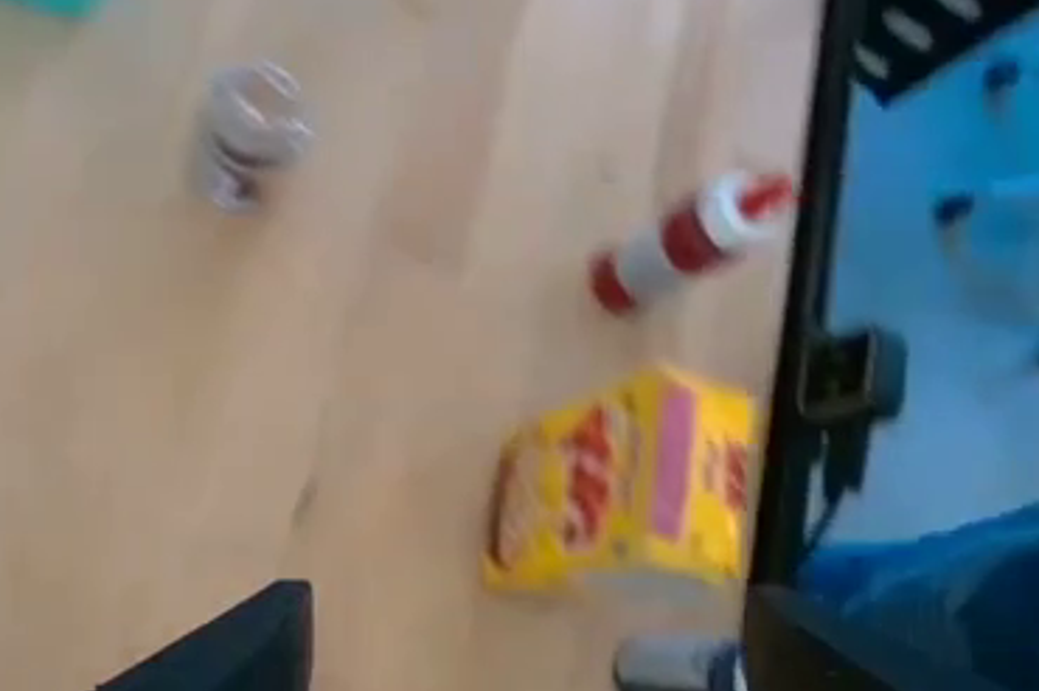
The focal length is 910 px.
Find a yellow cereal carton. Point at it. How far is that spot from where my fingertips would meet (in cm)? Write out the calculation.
Where the fingertips would meet: at (525, 623), depth ≈ 11.0 cm
Yellow cereal carton: at (621, 473), depth ≈ 32.2 cm
Ahead = object depth - fingertip depth = 32.2 - 11.0 = 21.2 cm
Right of the fingertips ≈ 5.4 cm
Down from the fingertips ≈ -1.6 cm
Straight-line distance = √(ahead² + right² + down²) = √(21.2² + 5.4² + (-1.6)²) = 21.9 cm
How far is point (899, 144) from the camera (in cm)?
179.7
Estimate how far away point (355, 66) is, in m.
0.422
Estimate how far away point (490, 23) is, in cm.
45.5
